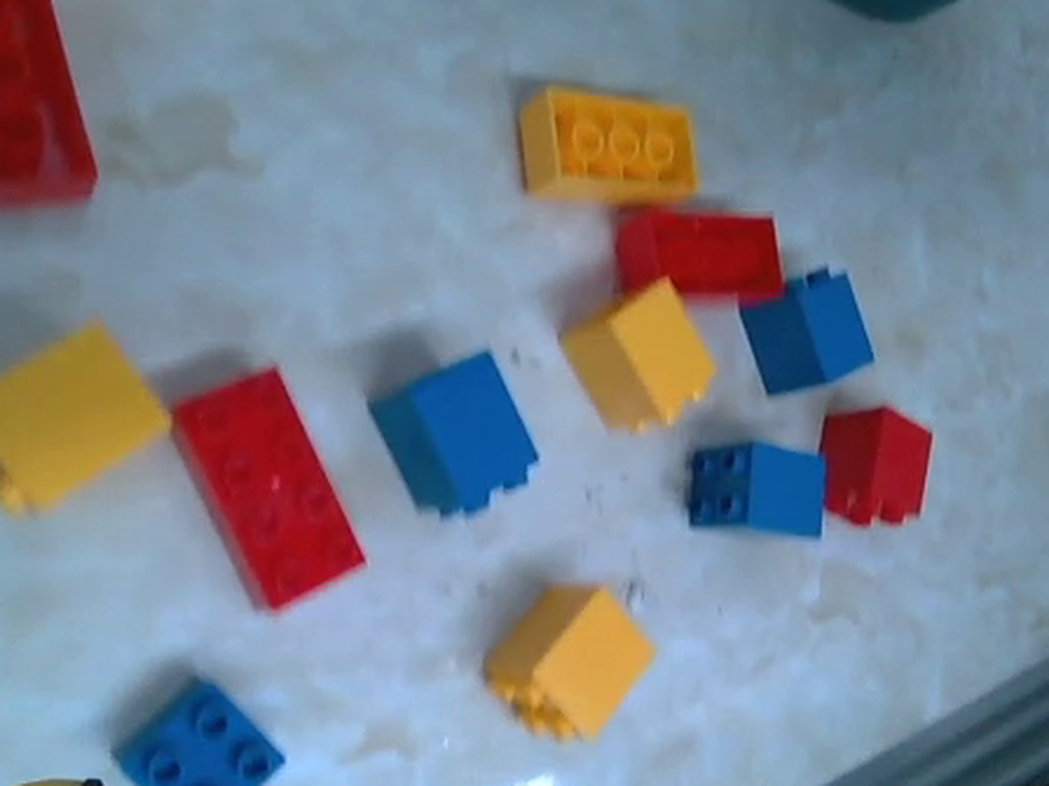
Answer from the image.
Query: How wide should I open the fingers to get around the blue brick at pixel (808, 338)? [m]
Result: Probably around 0.044 m.
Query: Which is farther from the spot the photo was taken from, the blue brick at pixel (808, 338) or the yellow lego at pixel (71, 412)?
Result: The farther one is the blue brick.
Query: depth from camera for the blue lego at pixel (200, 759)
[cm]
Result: Its depth is about 24.2 cm.
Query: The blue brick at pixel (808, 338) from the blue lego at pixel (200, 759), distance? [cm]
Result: Around 26.3 cm.
